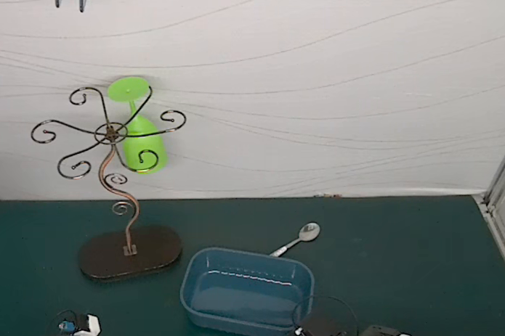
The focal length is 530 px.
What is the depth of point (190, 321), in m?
1.021
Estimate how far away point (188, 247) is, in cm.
115.0
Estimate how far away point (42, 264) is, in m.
1.116
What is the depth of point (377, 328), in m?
0.687
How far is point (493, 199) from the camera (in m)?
1.260
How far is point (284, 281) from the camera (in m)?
1.088
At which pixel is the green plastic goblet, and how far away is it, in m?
(143, 151), 0.846 m
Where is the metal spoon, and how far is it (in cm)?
(309, 231), 116.1 cm
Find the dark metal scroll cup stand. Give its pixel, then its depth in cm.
(110, 260), 109.3 cm
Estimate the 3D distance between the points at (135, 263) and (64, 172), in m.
0.327
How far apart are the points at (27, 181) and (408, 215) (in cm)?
87.9
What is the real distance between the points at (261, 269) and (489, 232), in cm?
53.6
